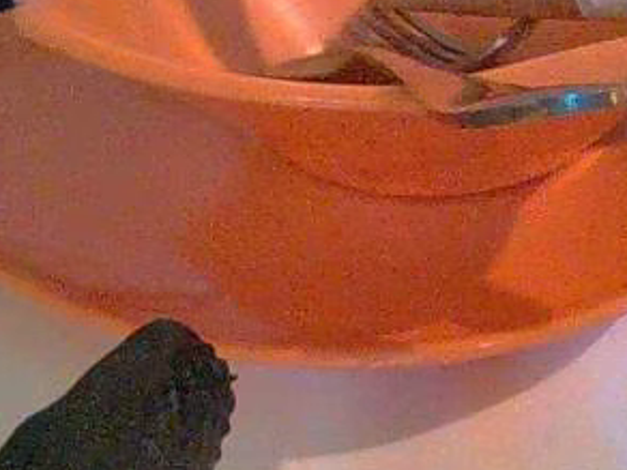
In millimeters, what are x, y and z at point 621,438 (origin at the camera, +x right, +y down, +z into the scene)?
(58, 38, 156)

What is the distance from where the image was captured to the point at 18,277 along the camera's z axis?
18.3 centimetres

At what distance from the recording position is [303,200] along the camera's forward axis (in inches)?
8.46

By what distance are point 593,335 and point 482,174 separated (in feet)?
0.153

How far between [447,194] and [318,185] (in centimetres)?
3.2

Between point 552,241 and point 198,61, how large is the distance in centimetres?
9.7

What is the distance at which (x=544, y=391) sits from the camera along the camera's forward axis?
167 mm

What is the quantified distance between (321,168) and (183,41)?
0.155 ft

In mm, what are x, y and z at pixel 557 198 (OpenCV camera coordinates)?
(59, -9, 205)

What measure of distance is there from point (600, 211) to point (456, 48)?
0.215 ft

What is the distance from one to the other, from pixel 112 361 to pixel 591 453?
99 mm

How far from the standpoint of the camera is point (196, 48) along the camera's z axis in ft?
0.734

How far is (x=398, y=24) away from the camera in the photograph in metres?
0.250

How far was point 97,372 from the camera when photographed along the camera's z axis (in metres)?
0.088

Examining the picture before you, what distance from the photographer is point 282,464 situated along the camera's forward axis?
6.37 inches

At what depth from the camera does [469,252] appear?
0.638ft

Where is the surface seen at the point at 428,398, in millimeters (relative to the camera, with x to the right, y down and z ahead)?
(23, 33, 169)

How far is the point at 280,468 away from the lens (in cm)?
16.1
